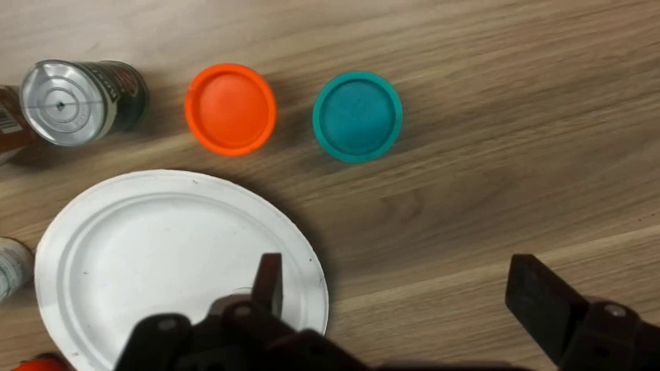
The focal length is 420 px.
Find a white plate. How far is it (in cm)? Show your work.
Pixel: (154, 244)
Endpoints: (38, 300), (301, 234)
Size in pixels = sqrt((301 - 38)^2 + (300 - 234)^2) = 271 px
Physical size ≈ 20.7 cm
Distance from the camera = focal length * physical size / size in pixels = 420 * 20.7 / 271 = 32.1 cm
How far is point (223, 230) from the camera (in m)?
0.318
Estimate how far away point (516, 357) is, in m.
0.360
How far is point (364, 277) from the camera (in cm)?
33.4
